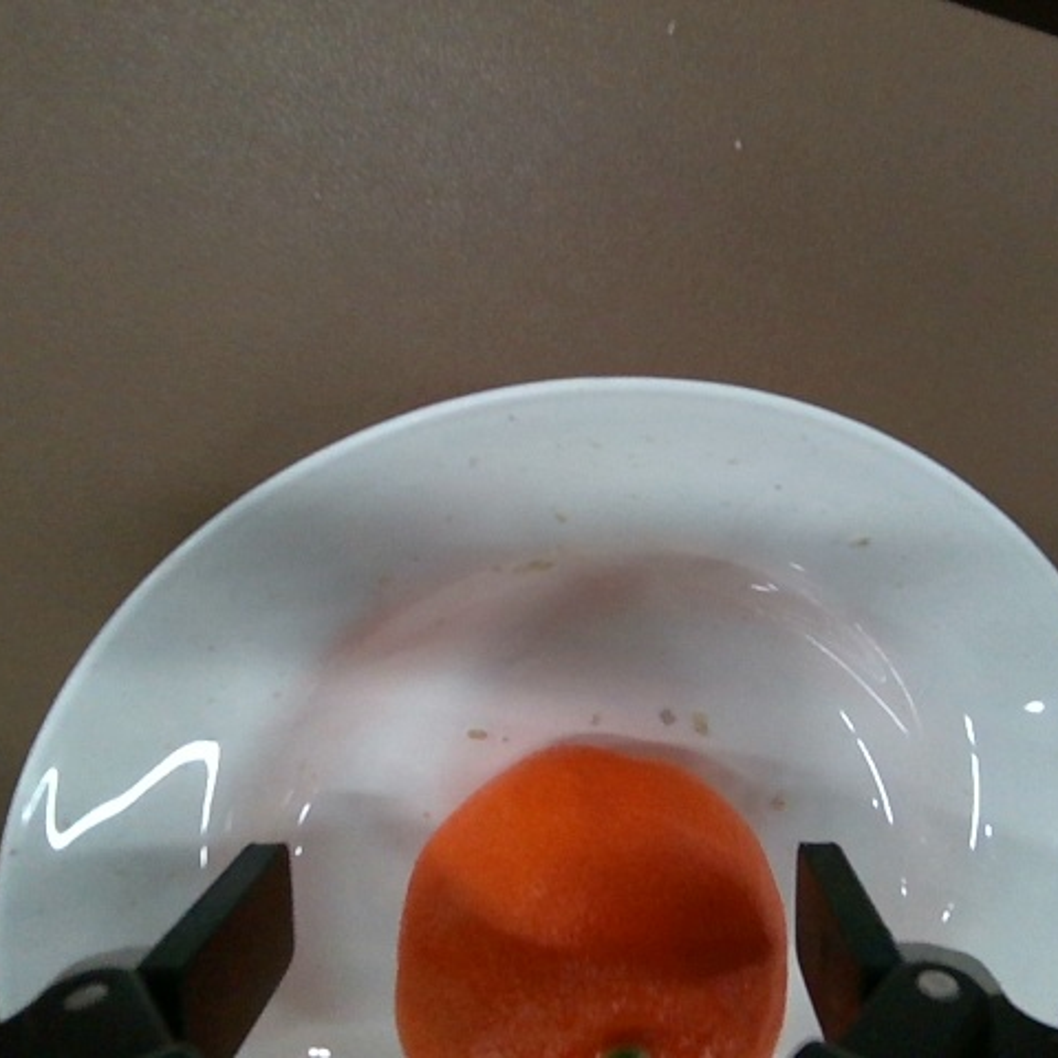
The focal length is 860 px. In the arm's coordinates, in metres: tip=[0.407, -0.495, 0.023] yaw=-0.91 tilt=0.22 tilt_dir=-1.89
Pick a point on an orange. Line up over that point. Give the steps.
Orange: at (596, 909)
Going straight down, the gripper lands at: (546, 861)
Offset right in the picture ~ 0.006 m
Offset up in the picture ~ 0.006 m (as if seen from straight overhead; perspective puts the point's pixel below the landing spot)
Picture right, in the arm's axes = (cos(yaw), sin(yaw)) = (cos(-0.91), sin(-0.91)) = (0.614, -0.790)
Picture up, in the arm's axes = (-sin(yaw), cos(yaw)) = (0.790, 0.614)
Move = offset right * picture right + offset up * picture up = 0.006 * (0.614, -0.790) + 0.006 * (0.790, 0.614) = (0.008, -0.001) m
Goal = tip + move = (0.407, -0.495) + (0.008, -0.001) = (0.415, -0.496) m
Distance to move = sqrt(0.008**2 + (-0.001)**2) = 0.008 m
Lined up before the move (within 0.02 m)? 0.008 < 0.02, so yes
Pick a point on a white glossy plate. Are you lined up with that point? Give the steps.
White glossy plate: at (721, 578)
Going straight down, the gripper lands at: (546, 861)
Offset right in the picture ~ 0.039 m
Offset up in the picture ~ 0.048 m
Picture right, in the arm's axes = (cos(yaw), sin(yaw)) = (cos(-0.91), sin(-0.91)) = (0.614, -0.790)
Picture up, in the arm's axes = (-sin(yaw), cos(yaw)) = (0.790, 0.614)
Move = offset right * picture right + offset up * picture up = 0.039 * (0.614, -0.790) + 0.048 * (0.790, 0.614) = (0.062, -0.001) m
Goal = tip + move = (0.407, -0.495) + (0.062, -0.001) = (0.469, -0.496) m
Distance to move = sqrt(0.062**2 + (-0.001)**2) = 0.062 m
Lined up (within 0.02 m)? 0.062 >= 0.02, so no
